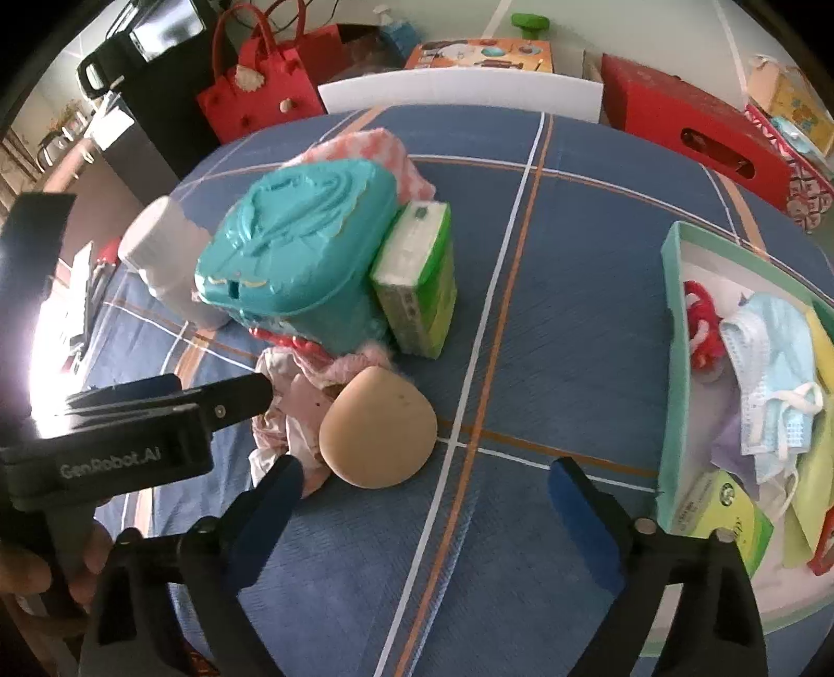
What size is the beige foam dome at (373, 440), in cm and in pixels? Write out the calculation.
Real size: about 4.8 cm
Edges: (347, 481), (411, 384)
Apparent size = sqrt((411 - 347)^2 + (481 - 384)^2) = 116 px
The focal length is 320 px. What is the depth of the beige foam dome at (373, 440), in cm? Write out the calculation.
Depth = focal length * real size / apparent size = 320 * 4.8 / 116 = 13.2 cm
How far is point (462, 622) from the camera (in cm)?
11.0
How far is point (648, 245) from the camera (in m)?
0.166
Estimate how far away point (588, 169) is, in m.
0.203
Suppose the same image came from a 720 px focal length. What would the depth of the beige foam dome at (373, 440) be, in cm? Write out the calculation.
Depth = focal length * real size / apparent size = 720 * 4.8 / 116 = 29.8 cm
